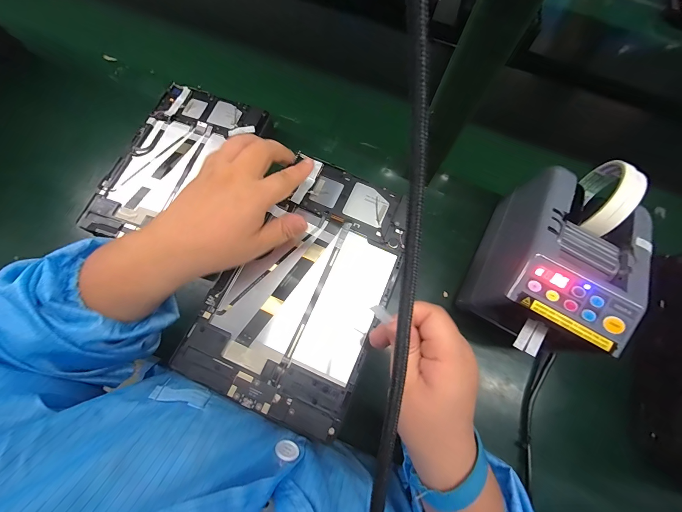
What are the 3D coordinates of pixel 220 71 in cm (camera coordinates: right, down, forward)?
(-37.2, -56.6, 89.7)

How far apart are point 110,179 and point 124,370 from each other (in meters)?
0.232

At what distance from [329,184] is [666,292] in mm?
455

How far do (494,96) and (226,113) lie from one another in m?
1.201

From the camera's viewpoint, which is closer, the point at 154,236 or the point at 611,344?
the point at 154,236

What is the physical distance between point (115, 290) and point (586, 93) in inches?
57.58

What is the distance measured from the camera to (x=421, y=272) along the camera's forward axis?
0.399m

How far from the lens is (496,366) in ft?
1.182

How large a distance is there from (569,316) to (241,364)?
285 millimetres

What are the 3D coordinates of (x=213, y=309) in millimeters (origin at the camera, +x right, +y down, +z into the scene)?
(-112, 47, 255)

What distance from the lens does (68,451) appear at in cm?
16.3

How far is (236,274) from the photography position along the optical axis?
269mm

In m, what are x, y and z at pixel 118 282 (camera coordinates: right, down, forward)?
(-0.157, 0.019, 0.205)

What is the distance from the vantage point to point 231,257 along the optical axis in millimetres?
230

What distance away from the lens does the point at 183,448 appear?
0.622 feet

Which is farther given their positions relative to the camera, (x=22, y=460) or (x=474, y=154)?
(x=474, y=154)

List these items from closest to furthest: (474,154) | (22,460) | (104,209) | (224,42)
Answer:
(22,460)
(104,209)
(474,154)
(224,42)

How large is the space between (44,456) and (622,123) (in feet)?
4.841

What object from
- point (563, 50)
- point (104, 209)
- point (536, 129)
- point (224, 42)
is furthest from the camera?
point (536, 129)

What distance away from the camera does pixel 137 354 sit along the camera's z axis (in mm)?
263

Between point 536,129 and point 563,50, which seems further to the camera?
point 536,129

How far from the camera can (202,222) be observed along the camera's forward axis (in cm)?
21.0

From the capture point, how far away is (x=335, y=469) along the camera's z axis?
23.6 centimetres
